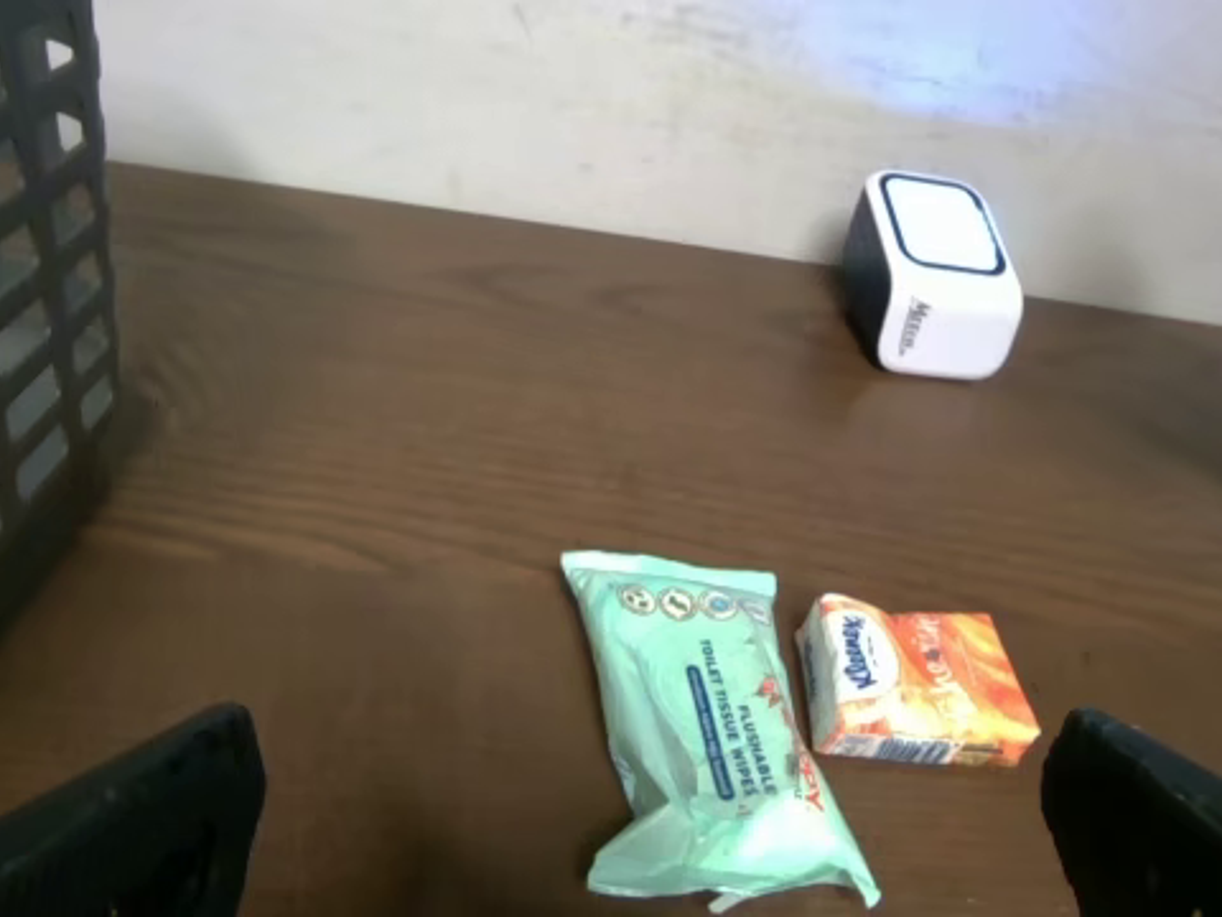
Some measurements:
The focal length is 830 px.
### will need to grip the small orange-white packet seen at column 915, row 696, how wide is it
roughly 2.0 inches

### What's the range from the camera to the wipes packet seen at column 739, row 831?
roughly 9.1 inches

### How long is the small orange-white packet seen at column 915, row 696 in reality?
roughly 2.9 inches

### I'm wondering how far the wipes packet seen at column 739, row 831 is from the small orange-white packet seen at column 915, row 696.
roughly 3.2 inches

